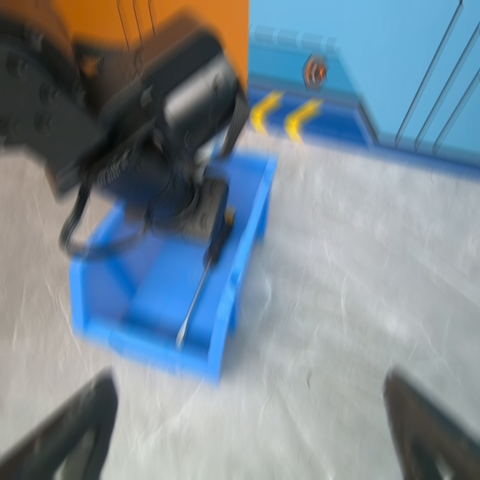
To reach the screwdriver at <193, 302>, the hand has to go left.
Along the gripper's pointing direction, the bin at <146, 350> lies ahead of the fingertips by 0.12m.
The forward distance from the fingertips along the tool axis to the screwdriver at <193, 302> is 0.20m.
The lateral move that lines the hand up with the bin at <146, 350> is 0.10m left.
